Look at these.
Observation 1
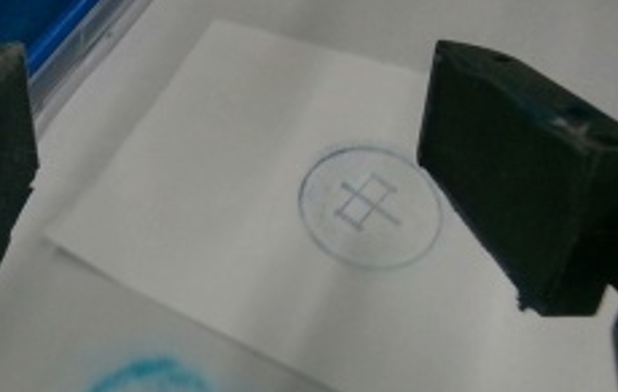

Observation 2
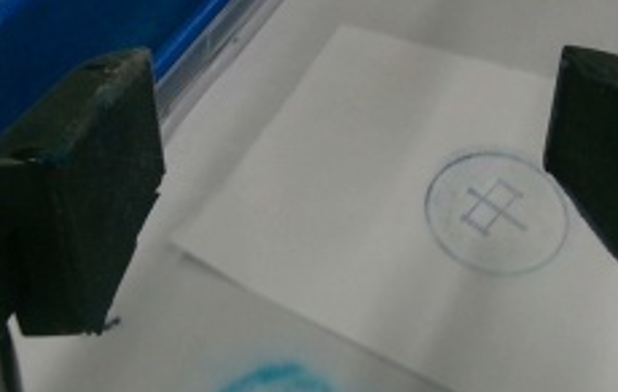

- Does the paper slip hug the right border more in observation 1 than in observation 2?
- no
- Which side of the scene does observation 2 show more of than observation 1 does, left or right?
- left
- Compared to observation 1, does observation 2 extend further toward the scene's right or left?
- left
